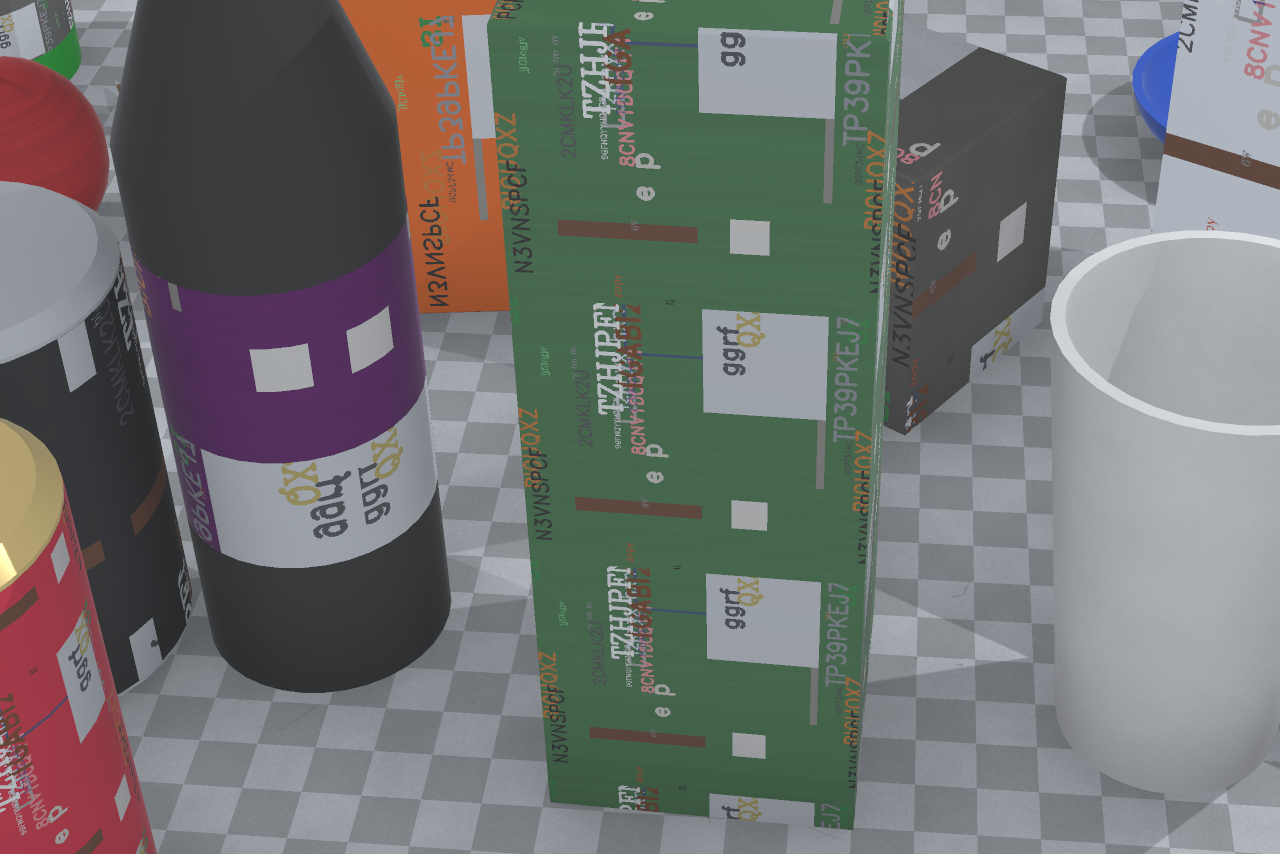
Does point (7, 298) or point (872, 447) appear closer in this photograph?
point (872, 447)

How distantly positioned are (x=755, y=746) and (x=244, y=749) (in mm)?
123

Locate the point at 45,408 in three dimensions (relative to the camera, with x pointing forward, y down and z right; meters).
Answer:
(0.459, -0.004, -0.126)

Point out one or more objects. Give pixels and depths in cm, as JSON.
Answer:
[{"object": "box", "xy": [700, 387], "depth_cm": 40.8}]

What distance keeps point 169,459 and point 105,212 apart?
0.439 ft

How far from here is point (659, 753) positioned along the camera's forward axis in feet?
1.546

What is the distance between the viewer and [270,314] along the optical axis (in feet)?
1.473

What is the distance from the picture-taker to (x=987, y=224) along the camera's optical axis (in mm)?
575

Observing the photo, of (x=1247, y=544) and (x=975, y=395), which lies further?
(x=975, y=395)

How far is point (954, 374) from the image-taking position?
0.595 m

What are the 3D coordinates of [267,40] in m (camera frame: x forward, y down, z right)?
(0.424, -0.076, -0.073)

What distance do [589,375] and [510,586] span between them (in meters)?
0.145

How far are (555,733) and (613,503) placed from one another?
0.069 meters

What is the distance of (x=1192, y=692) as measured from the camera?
1.507ft

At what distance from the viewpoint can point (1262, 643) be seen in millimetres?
451

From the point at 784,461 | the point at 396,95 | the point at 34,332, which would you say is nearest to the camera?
the point at 784,461

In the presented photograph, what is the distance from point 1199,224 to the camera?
569 millimetres

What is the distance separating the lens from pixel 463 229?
0.621m
